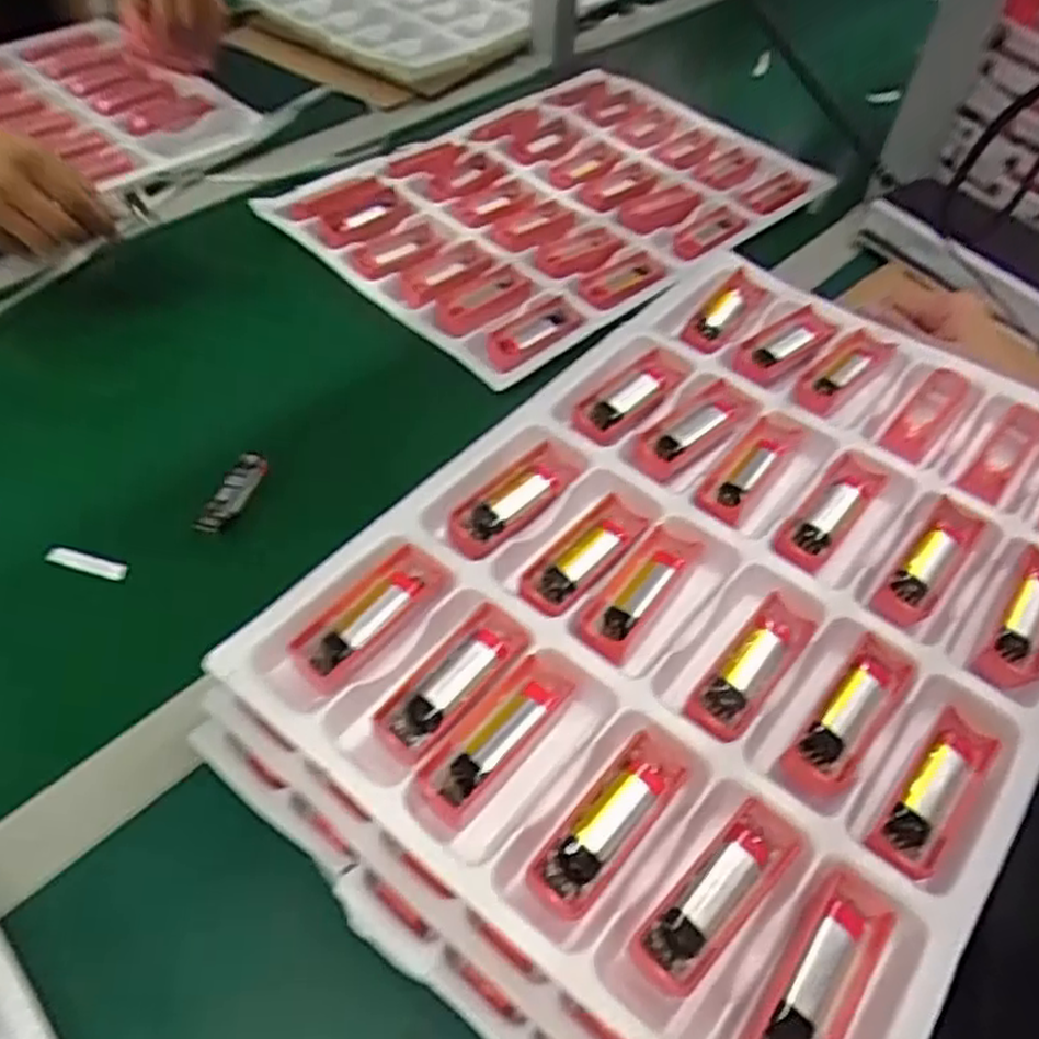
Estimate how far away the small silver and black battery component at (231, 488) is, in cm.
54.3
